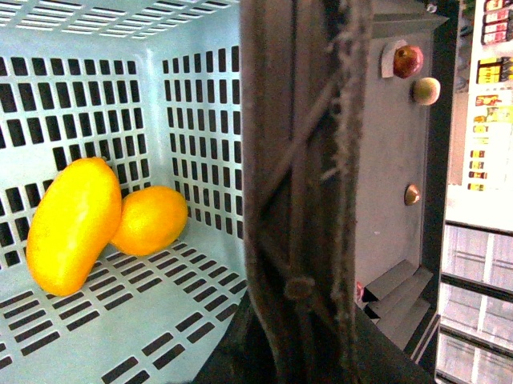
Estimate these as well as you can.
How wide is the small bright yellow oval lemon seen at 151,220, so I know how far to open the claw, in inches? 2.6 inches
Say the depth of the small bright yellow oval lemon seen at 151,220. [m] 0.314 metres
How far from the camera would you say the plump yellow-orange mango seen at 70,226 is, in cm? 26.5 centimetres
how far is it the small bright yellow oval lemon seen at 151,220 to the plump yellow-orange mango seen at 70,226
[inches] 2.8 inches
